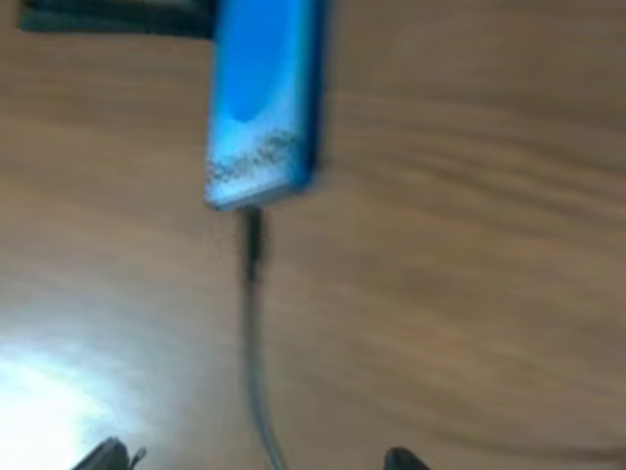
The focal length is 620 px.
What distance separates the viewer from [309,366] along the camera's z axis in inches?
12.51

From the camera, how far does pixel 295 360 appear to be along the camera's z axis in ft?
1.052

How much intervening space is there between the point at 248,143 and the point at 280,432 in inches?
7.05

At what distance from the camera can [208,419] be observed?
1.102 feet

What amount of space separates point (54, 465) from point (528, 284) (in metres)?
0.300

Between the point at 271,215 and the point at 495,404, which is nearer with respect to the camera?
the point at 495,404

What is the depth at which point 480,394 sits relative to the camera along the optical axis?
28.6 cm

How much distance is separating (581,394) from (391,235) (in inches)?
4.28

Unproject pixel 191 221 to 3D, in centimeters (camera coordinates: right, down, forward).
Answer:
(-7.1, -0.8, 35.2)

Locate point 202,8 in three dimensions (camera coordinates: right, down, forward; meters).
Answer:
(-0.044, -0.089, 0.241)

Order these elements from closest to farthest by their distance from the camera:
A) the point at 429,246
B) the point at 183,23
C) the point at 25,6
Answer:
the point at 25,6
the point at 183,23
the point at 429,246

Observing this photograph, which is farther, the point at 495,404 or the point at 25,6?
the point at 495,404

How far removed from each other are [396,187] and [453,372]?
92 mm

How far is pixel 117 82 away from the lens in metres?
0.384

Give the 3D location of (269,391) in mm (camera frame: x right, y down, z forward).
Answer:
(-24, 83, 324)

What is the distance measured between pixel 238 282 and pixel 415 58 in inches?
5.83

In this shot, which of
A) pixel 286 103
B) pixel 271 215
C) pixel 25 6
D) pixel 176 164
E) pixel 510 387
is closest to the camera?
pixel 286 103

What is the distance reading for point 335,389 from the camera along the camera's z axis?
0.311 m

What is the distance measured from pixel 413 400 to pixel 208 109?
0.641 ft

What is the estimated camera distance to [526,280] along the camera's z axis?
28.4cm

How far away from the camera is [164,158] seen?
1.195ft

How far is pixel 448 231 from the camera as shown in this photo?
0.299 meters

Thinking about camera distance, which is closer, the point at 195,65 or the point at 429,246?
the point at 429,246
